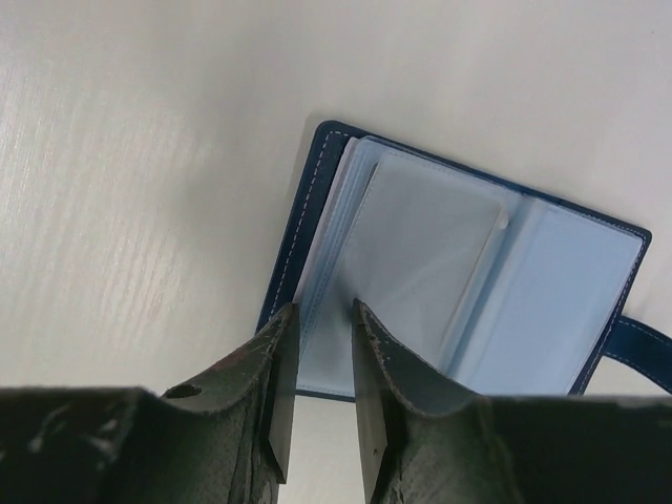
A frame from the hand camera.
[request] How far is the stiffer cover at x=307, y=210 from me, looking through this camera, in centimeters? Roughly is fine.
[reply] Depth: 14cm.
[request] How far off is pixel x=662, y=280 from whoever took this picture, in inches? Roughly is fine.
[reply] It's roughly 8in from the lens.
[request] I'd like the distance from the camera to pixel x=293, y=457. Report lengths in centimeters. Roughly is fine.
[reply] The camera is 17cm from pixel x=293, y=457.
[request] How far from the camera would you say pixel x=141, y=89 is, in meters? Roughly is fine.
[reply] Roughly 0.12m from the viewpoint.
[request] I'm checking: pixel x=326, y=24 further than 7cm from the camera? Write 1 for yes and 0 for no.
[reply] 1
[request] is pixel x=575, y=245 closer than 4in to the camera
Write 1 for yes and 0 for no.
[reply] 0
